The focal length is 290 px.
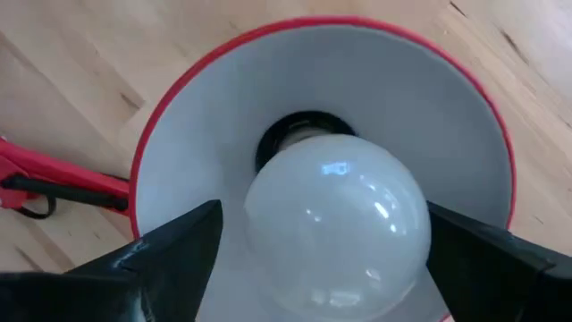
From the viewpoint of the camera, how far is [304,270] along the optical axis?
86 millimetres

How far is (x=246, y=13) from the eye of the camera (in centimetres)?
21.9

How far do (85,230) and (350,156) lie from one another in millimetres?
236

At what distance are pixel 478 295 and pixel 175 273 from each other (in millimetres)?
77

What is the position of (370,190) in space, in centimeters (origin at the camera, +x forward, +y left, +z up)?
(8.6, -2.4, -0.9)

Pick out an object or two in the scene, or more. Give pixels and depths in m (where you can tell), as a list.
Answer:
- lightbulb [335,227]: 0.085 m
- dark socket [304,134]

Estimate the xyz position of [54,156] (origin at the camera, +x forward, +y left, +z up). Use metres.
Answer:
(0.226, 0.188, 0.004)

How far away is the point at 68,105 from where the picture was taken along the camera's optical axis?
225 millimetres

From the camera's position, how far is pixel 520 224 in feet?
0.73

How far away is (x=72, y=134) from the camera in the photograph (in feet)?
0.74

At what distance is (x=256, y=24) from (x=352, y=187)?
180 mm

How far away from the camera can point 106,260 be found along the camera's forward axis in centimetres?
6.2

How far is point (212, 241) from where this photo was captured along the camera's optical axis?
0.10 metres

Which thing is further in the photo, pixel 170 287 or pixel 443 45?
pixel 443 45

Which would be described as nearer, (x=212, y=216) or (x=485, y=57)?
(x=212, y=216)

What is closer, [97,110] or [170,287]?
[170,287]

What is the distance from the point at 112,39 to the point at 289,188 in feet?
0.72

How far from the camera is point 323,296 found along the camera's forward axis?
8.5 cm
